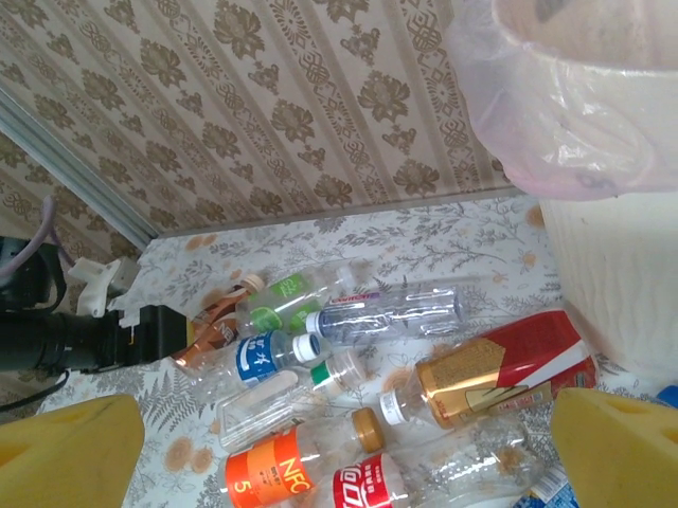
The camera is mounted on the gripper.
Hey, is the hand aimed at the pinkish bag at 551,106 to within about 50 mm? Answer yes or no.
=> no
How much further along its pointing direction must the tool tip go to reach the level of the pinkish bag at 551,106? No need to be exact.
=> 134 mm
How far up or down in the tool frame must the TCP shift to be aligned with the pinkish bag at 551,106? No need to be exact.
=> up: 53 mm
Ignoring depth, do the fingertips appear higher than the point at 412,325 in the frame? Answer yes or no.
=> no
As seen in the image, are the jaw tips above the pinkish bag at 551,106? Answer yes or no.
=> no
